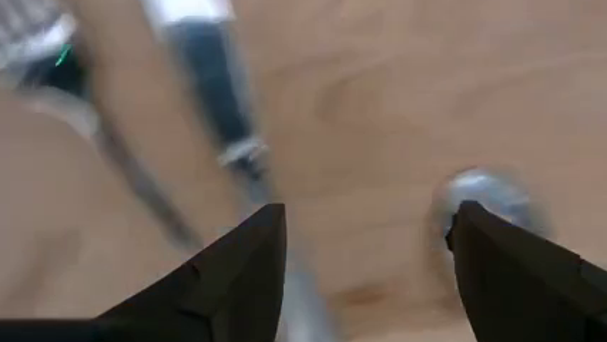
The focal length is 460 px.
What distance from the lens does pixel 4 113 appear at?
13.1 centimetres

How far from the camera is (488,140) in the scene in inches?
6.34

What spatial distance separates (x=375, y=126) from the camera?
153mm

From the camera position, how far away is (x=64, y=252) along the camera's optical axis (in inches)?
5.66

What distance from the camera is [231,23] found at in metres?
0.137

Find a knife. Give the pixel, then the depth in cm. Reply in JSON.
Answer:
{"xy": [197, 27], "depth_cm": 13.6}

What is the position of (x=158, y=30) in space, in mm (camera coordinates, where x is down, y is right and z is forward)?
(-41, -42, 134)

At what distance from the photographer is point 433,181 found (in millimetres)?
161

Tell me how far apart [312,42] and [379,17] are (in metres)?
0.023

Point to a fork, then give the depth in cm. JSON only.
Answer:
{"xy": [19, 20], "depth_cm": 12.5}

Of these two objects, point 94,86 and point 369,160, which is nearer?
point 94,86

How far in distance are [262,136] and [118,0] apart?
0.186 ft

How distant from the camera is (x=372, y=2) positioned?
0.469 feet

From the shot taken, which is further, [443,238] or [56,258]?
[443,238]

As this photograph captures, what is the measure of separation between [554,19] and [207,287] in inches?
5.95

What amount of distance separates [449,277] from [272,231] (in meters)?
0.099

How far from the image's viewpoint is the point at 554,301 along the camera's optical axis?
64 mm

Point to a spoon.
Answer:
(483, 194)

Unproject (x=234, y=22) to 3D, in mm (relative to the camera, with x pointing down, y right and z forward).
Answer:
(-45, -21, 137)

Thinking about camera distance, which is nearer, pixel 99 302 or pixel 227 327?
pixel 227 327
